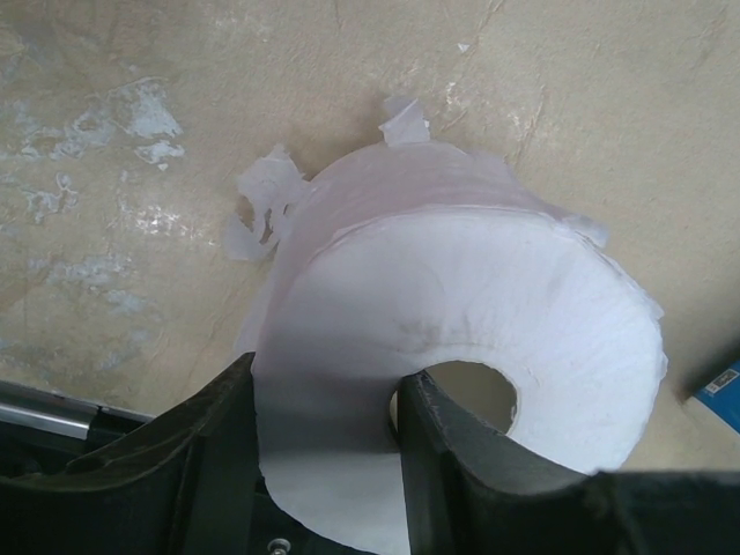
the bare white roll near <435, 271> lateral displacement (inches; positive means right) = +1.0
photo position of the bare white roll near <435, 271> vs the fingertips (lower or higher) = higher
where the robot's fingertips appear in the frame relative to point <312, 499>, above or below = above
